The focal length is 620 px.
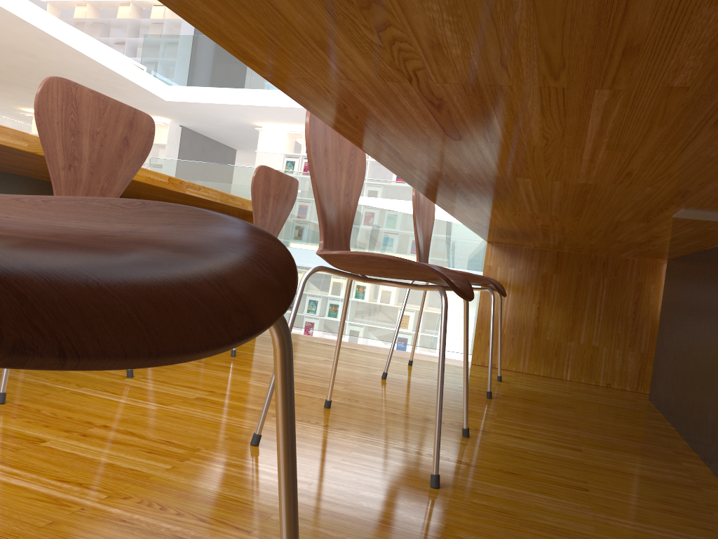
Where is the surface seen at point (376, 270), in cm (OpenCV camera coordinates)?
(3, 0, 121)

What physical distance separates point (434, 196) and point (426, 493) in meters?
0.66

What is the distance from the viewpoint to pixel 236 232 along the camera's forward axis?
401mm

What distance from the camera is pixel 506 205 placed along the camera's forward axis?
142cm

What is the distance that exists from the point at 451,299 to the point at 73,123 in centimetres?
192

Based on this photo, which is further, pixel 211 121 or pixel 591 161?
pixel 211 121

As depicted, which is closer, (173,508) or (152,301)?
(152,301)

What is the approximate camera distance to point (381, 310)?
9.77ft

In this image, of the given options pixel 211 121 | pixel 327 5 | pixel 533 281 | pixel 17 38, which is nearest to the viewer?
pixel 327 5

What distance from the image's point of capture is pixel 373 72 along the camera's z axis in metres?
0.58

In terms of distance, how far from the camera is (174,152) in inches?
410

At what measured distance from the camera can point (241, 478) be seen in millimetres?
1032

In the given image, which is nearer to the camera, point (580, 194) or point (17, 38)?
point (580, 194)

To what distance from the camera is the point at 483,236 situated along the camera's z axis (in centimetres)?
251

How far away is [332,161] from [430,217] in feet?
3.68

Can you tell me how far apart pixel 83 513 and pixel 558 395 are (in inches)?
71.8

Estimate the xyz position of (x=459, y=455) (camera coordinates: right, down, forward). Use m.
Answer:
(0.22, 0.40, 1.34)

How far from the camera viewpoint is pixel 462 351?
9.48 feet

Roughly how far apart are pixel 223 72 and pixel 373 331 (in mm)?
6740

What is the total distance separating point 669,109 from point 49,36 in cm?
787

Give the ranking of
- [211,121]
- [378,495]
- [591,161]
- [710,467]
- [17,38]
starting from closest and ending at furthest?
1. [591,161]
2. [378,495]
3. [710,467]
4. [17,38]
5. [211,121]

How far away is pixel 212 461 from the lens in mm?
1098

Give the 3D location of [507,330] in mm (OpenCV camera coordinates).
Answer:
(665, 274, 2777)
